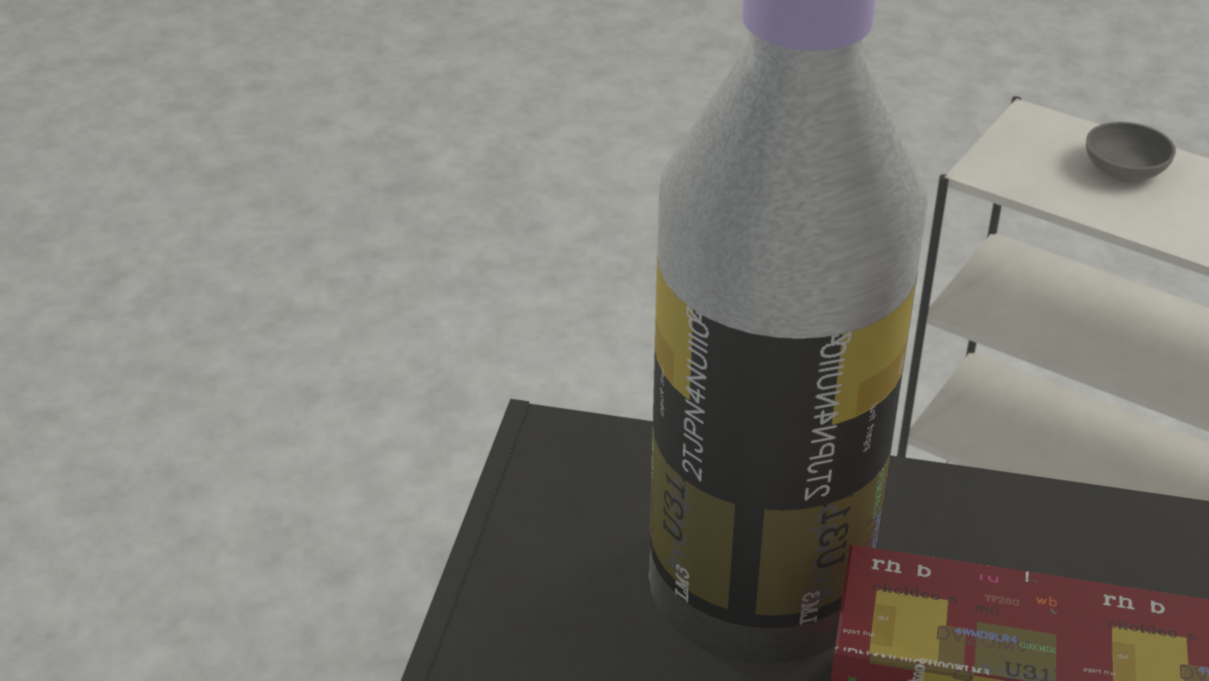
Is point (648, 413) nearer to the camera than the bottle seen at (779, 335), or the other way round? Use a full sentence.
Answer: Of point (648, 413) and the bottle seen at (779, 335), the one nearer the lens is the bottle seen at (779, 335).
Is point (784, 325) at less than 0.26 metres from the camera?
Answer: No
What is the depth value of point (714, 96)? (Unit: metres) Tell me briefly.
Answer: The scene depth at point (714, 96) is 0.400 metres.
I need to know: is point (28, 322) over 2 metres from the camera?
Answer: Yes
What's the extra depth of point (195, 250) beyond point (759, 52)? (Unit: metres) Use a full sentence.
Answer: The distance from the camera to point (195, 250) exceeds that to point (759, 52) by 2.543 metres.
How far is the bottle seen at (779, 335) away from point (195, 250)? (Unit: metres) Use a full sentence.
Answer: distance from the bottle seen at (779, 335) to point (195, 250) is roughly 2.639 metres
